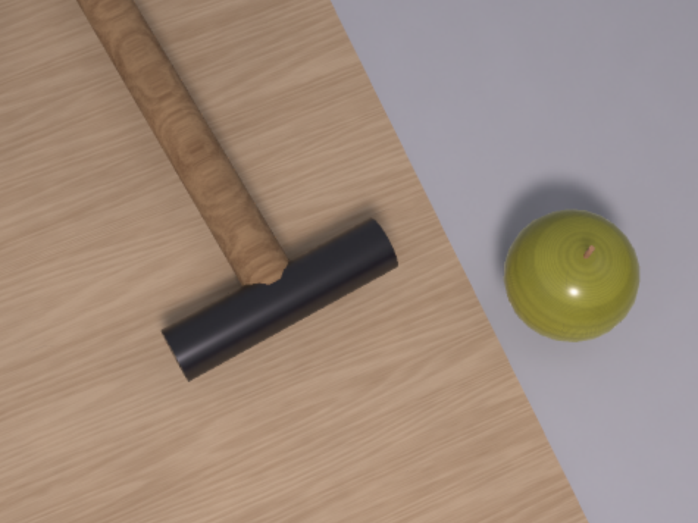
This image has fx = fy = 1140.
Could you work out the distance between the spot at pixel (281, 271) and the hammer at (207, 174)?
About 0.058 m.
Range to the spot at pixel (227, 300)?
The spot at pixel (227, 300) sits about 0.509 m away.
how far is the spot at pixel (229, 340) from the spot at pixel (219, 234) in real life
About 0.052 m, straight-line.
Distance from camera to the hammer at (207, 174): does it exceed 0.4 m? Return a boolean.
true
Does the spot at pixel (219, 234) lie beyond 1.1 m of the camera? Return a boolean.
false
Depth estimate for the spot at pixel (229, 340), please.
0.503 m.
